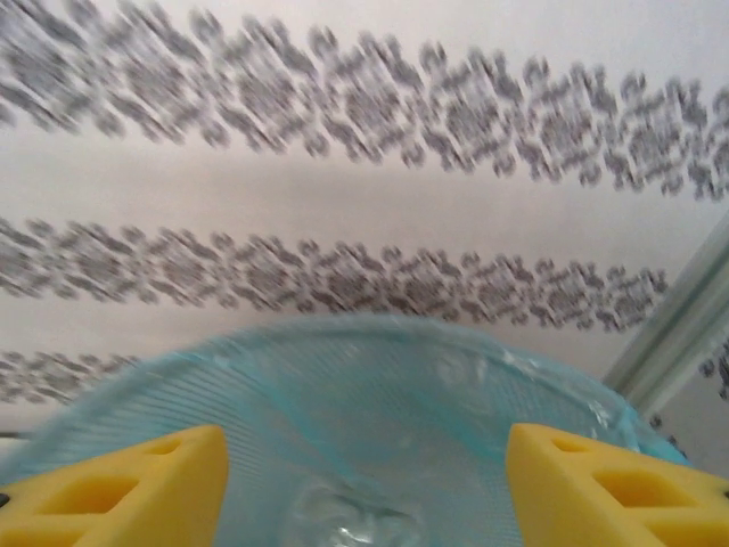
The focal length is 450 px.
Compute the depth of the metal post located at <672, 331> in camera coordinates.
36.2 cm from the camera.
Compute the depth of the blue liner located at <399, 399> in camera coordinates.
20.0 cm from the camera.
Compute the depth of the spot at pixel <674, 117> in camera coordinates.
27.0 cm from the camera.
